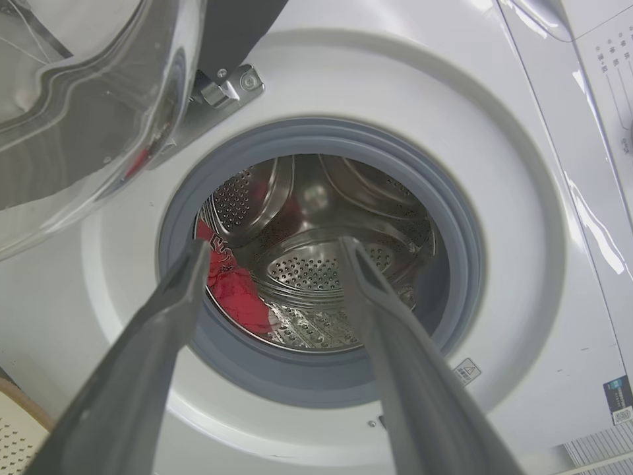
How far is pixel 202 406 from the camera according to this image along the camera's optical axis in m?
0.43

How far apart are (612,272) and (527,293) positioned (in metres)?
0.07

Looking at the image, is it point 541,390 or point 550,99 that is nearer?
point 550,99

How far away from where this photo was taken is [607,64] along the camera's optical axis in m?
0.26

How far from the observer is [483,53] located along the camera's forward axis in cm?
25.8

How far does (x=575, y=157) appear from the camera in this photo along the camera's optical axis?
28.4 centimetres

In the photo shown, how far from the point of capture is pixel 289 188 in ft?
2.29

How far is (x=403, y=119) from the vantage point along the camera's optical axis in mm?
292

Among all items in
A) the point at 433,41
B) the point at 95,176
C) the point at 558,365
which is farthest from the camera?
the point at 558,365

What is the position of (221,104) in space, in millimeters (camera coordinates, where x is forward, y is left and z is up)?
(283, 86, 120)

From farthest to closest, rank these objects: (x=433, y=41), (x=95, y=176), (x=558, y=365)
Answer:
(x=558, y=365) → (x=433, y=41) → (x=95, y=176)

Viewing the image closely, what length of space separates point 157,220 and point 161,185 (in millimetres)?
40

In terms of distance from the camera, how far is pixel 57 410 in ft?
1.41

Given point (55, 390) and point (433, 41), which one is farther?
point (55, 390)

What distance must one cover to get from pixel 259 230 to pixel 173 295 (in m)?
0.67

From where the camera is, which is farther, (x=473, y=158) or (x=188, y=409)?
(x=188, y=409)

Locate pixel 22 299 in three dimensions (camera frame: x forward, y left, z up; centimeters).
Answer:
(36.1, 36.5, -7.8)

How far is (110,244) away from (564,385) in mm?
513

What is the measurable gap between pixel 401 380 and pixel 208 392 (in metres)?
0.43

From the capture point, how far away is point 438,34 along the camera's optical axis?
0.839 ft

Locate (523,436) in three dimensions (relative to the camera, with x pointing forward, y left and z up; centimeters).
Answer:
(39.0, -23.2, -22.4)

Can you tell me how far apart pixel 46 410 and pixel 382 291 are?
59.0cm

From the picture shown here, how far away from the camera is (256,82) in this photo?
0.927 feet
